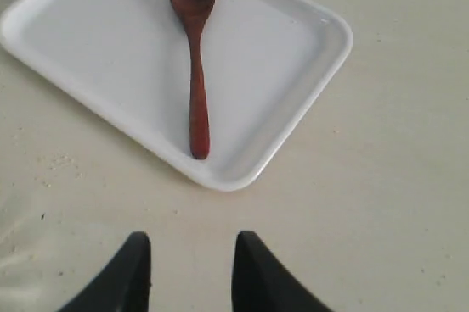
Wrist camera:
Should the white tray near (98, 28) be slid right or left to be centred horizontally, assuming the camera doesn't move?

right

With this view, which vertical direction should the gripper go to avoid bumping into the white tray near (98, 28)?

down

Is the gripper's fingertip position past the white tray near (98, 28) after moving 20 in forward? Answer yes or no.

yes

